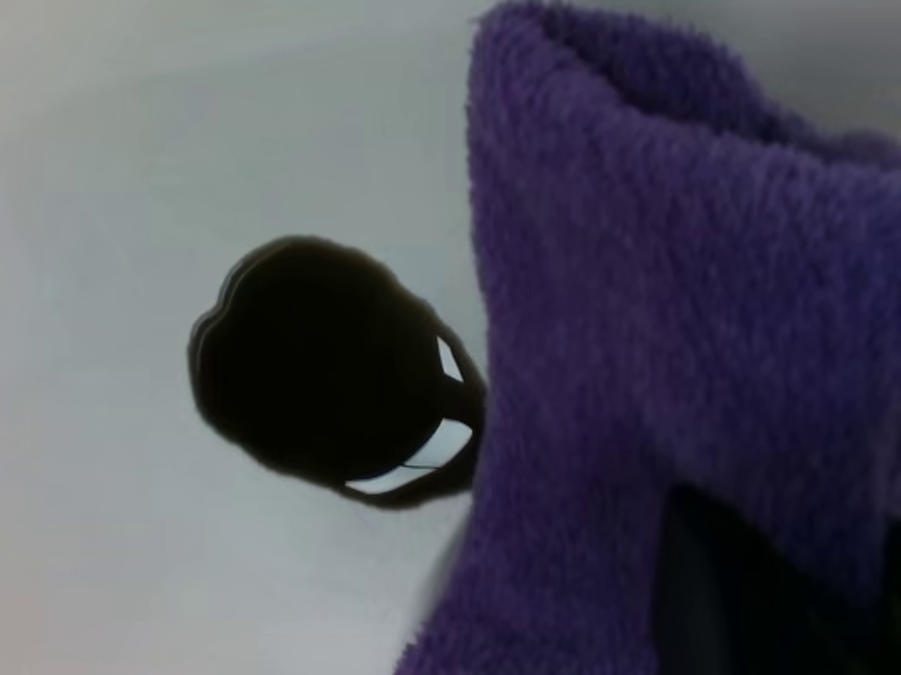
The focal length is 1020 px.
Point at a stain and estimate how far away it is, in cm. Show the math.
Location: (317, 376)
Endpoints: (286, 475), (408, 292)
Size in the image = sqrt((408 - 286)^2 + (475 - 292)^2) = 220 px
True size: about 3.9 cm
Depth = focal length * true size / size in the image = 1020 * 3.9 / 220 = 18.1 cm
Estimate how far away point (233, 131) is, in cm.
17.8
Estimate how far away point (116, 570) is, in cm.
18.6
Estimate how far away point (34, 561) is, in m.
0.19
